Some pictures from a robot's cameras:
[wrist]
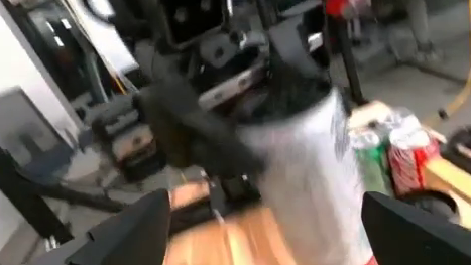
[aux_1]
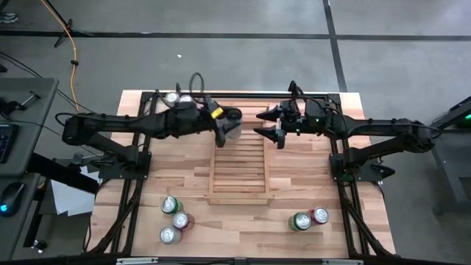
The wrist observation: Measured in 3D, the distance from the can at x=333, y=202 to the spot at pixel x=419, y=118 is 2.3 metres.
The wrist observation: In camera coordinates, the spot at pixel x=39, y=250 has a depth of 2.7 metres.
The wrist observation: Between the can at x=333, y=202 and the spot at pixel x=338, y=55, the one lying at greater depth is the spot at pixel x=338, y=55.
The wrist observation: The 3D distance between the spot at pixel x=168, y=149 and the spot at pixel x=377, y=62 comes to 3.5 metres.
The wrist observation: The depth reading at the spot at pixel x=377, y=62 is 3.3 metres.
